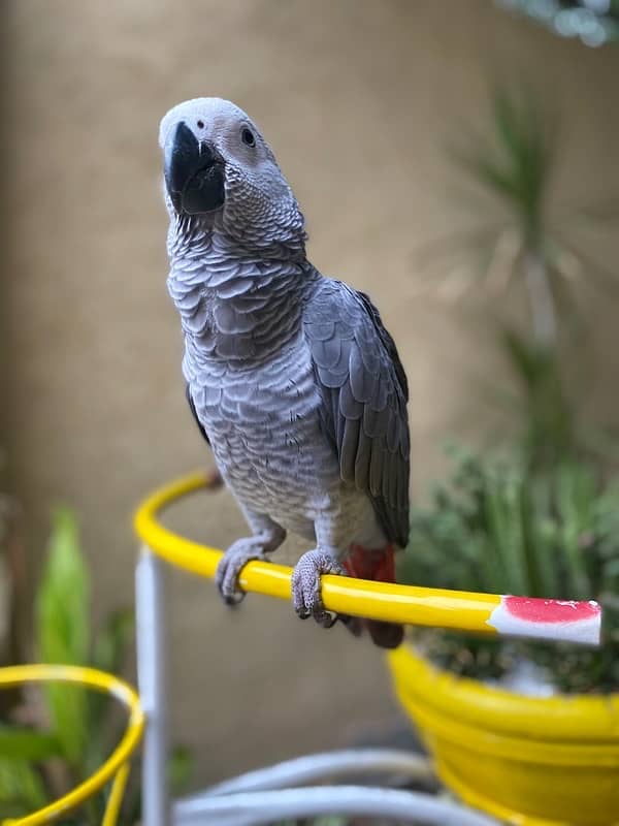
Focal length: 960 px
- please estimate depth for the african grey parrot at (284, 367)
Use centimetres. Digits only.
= 47.5
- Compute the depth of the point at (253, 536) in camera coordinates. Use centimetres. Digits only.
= 53.5
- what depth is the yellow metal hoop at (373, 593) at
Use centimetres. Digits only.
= 43.9
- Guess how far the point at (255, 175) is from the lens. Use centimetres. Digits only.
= 42.8
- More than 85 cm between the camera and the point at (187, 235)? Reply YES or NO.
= NO
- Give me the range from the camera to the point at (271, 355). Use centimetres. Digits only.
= 47.6
